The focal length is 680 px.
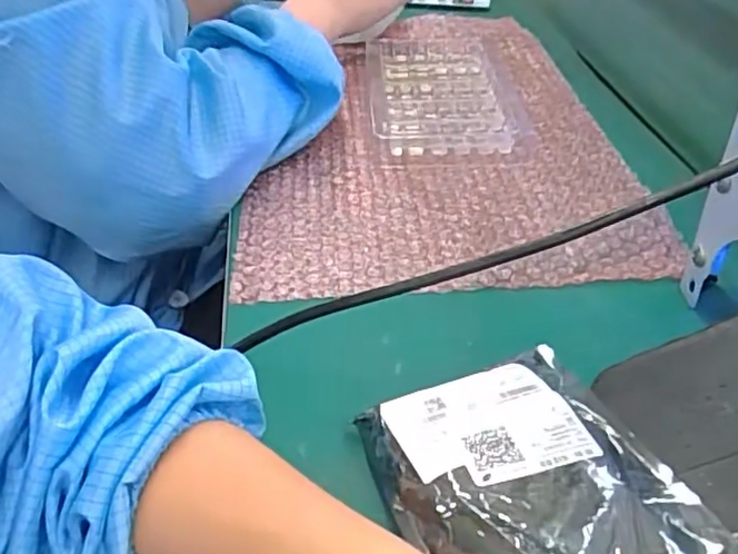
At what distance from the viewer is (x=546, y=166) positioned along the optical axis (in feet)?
1.746

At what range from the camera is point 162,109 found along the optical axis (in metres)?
0.443

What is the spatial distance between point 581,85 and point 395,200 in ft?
0.958

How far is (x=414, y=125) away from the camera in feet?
1.906

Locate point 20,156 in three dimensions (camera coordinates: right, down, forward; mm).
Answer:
(-225, -78, 439)

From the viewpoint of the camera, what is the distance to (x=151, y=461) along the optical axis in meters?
0.258

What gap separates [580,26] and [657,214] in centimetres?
58.8

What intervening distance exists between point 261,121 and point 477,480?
1.068 feet

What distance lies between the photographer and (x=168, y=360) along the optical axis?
0.964 feet

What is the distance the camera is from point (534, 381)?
327mm

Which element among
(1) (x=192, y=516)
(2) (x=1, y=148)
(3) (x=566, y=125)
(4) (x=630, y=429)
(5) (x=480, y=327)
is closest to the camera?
(1) (x=192, y=516)

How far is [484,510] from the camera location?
0.876 feet

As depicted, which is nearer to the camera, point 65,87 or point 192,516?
point 192,516

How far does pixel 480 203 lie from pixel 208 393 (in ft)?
0.903

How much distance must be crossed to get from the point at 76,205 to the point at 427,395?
29.5cm

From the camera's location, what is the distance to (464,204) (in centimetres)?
49.4

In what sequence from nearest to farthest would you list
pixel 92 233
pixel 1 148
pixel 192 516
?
pixel 192 516 → pixel 1 148 → pixel 92 233

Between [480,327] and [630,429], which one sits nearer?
[630,429]

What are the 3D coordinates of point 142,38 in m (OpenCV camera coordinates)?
(-0.148, -0.156, 0.446)

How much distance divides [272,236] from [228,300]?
0.068 m

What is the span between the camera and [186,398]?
27.2 centimetres

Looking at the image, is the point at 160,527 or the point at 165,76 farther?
the point at 165,76

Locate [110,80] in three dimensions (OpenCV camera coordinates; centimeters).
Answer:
(-16.5, -12.5, 43.5)
